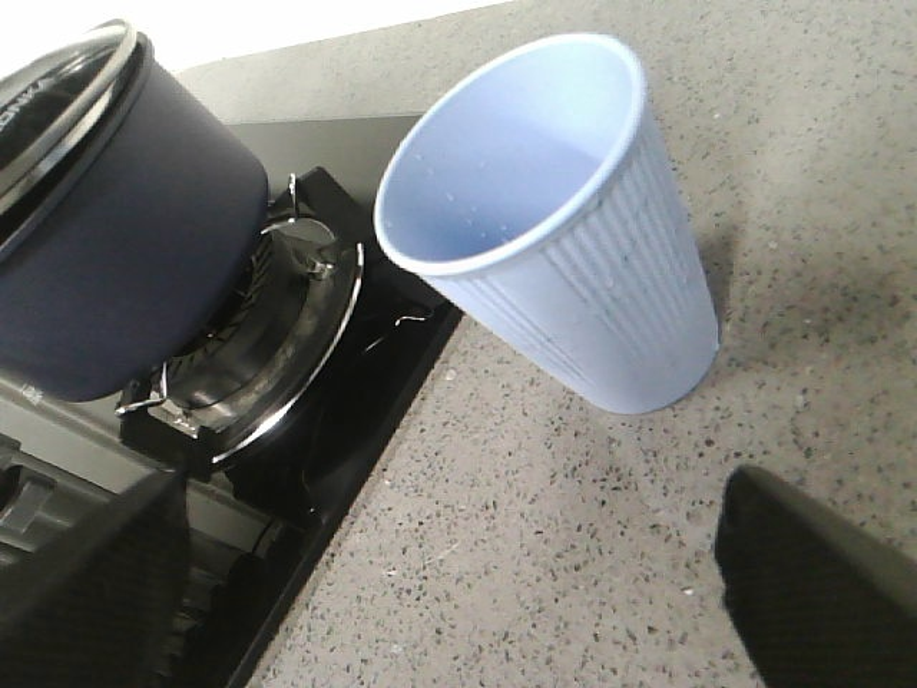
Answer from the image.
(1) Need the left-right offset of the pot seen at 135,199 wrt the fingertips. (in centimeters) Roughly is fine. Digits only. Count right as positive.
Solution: -13
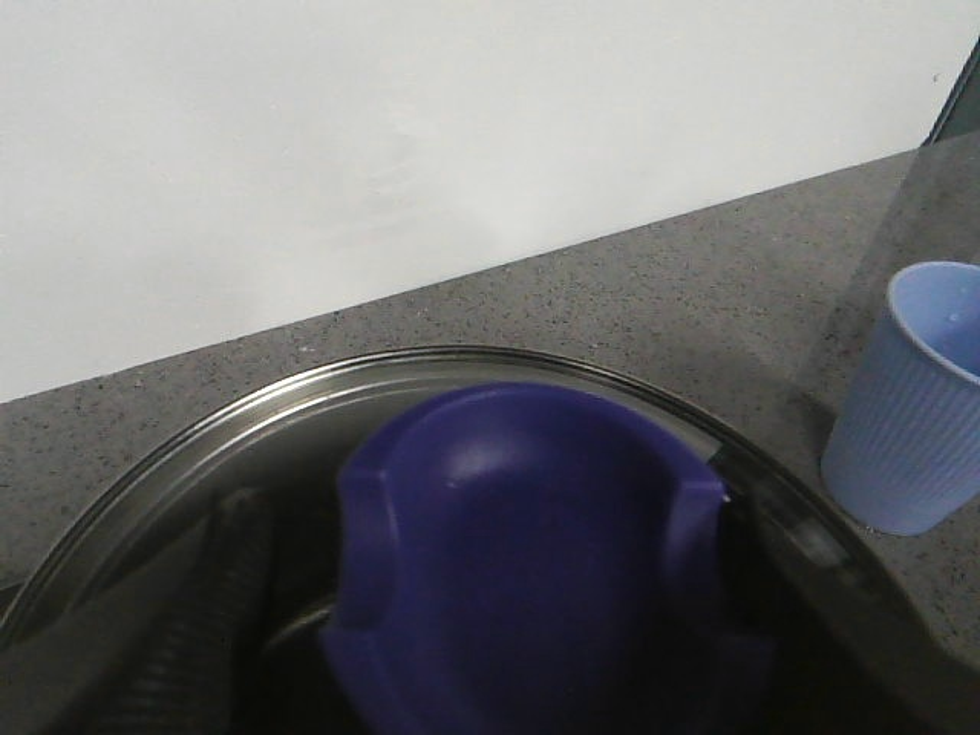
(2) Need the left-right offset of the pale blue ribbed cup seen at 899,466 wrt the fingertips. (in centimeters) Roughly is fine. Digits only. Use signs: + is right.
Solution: +17
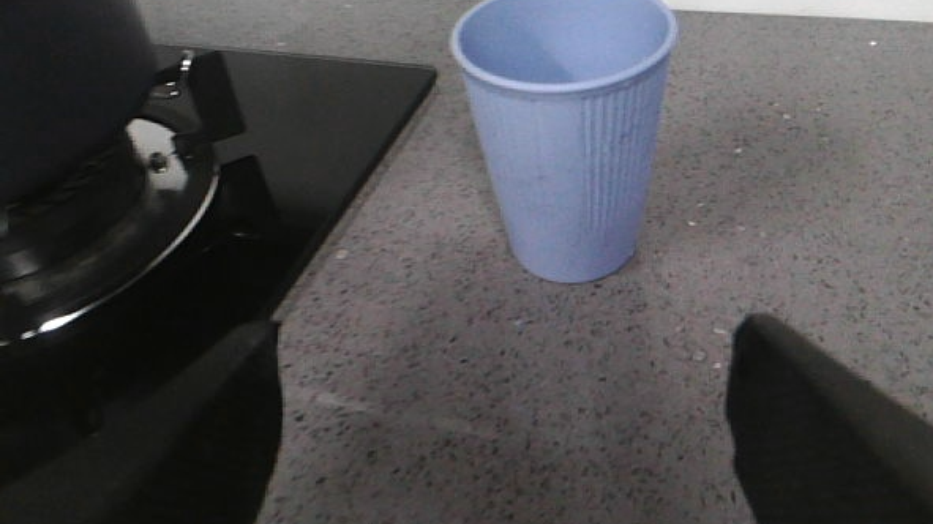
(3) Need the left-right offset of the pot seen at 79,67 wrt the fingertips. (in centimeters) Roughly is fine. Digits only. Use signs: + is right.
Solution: -17
